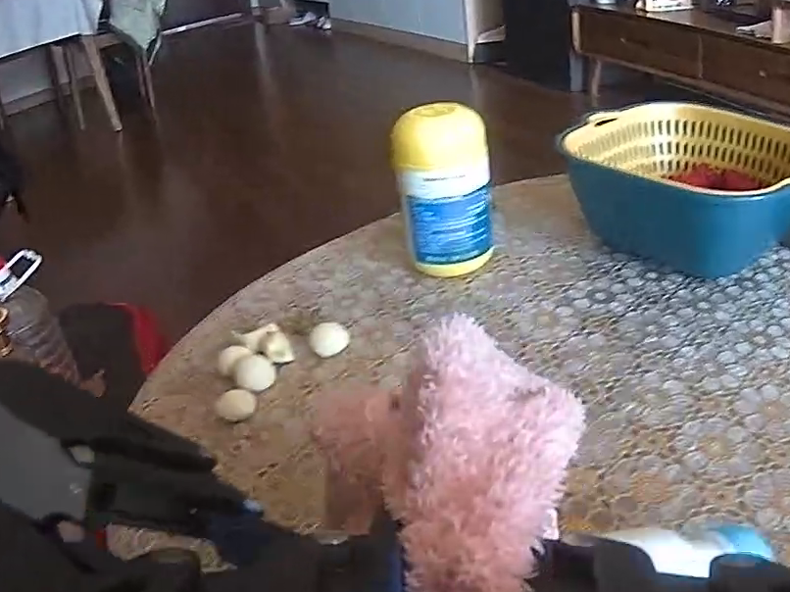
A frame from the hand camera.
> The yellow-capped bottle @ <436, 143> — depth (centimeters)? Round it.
That's 46 centimeters.
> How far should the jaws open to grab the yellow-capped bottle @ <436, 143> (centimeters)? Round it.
That'd be about 6 centimeters.
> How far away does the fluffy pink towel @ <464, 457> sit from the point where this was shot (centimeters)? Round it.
It's about 12 centimeters away.
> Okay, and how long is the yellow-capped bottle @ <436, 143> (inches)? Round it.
around 5 inches
